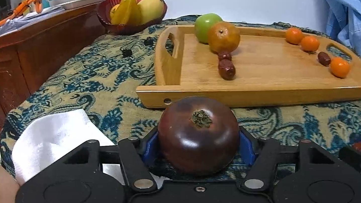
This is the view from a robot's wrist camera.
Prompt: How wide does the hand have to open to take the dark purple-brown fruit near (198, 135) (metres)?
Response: The dark purple-brown fruit near (198, 135): about 0.056 m.

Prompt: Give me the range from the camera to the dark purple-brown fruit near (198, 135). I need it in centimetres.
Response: Estimated at 11.6 cm.

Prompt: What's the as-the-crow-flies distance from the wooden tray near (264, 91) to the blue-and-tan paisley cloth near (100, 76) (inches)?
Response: It comes to 9.3 in.

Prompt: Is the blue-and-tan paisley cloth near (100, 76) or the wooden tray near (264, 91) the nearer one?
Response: I'd say the wooden tray.

